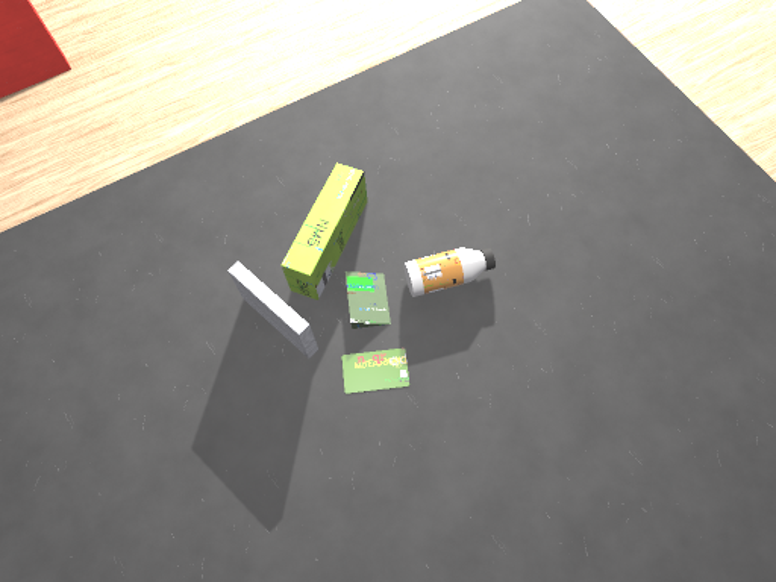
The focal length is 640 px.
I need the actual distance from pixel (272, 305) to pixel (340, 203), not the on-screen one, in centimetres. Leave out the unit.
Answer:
17.7
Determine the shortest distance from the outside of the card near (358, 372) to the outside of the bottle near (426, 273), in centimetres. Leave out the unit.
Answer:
7.2
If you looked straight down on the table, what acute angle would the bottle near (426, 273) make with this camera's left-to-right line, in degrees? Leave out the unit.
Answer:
15
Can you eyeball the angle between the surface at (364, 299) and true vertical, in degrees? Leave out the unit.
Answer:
68
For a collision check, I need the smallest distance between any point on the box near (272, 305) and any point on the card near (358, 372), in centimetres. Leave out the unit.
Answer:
3.4
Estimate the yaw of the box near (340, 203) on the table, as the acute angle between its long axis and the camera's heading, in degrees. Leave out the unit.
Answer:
27
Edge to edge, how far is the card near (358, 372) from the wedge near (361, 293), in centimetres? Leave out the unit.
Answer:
3.7
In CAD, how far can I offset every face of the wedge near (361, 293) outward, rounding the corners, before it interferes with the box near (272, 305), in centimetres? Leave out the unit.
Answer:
5.4
